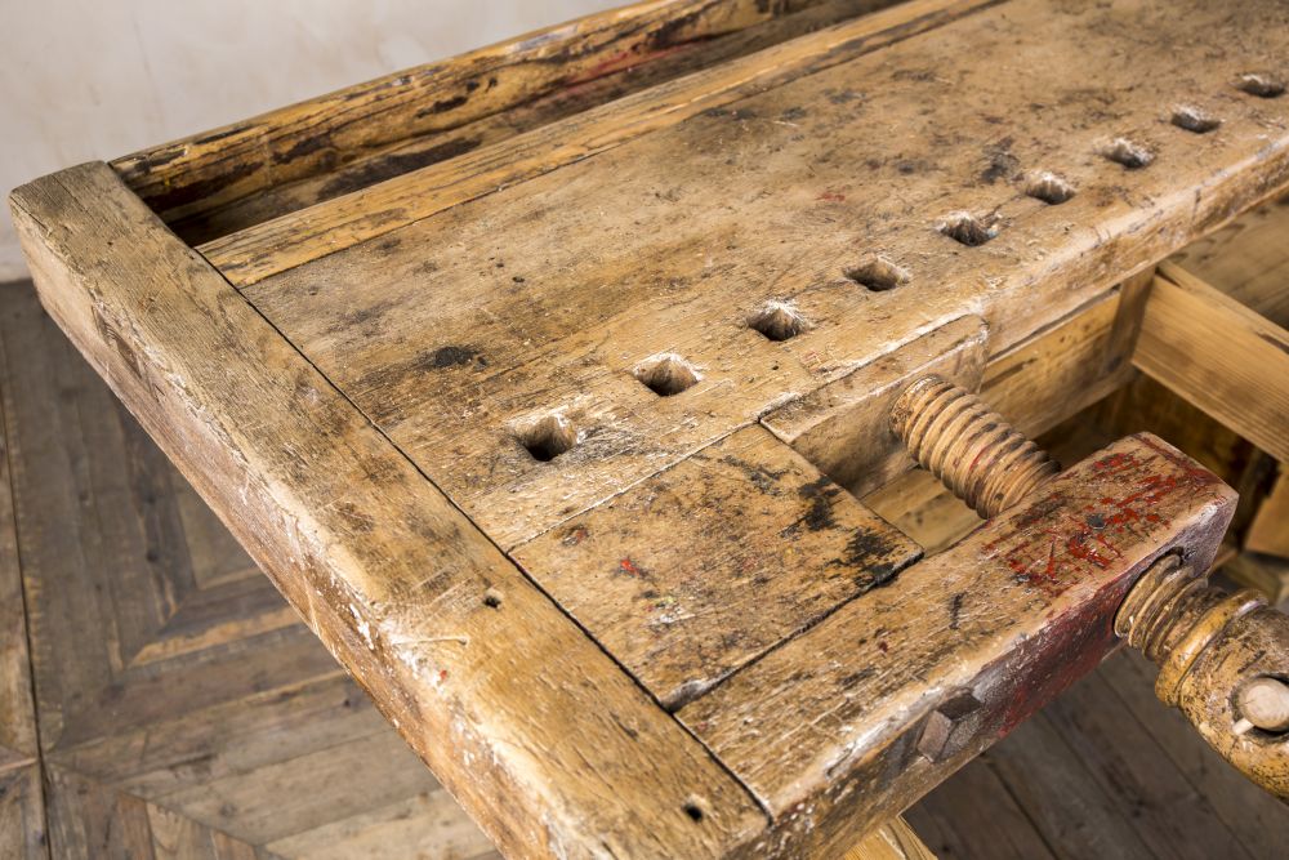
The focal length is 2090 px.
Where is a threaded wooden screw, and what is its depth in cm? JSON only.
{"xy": [968, 445], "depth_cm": 140.5}
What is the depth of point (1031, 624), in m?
1.26
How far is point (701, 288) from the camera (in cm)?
151.8
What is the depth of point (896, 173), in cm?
164.0
